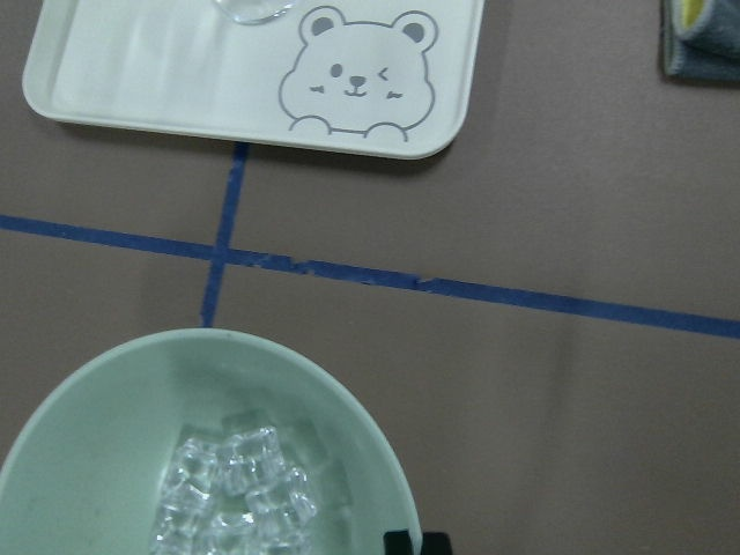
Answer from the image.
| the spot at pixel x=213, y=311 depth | 34.2 centimetres |
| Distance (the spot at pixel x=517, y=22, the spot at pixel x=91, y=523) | 35.7 centimetres |
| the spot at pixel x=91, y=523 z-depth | 20.4 centimetres |
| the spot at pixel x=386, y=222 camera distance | 33.6 centimetres |
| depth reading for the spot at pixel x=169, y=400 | 21.4 centimetres |
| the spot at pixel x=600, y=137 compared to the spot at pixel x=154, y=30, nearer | the spot at pixel x=600, y=137 |
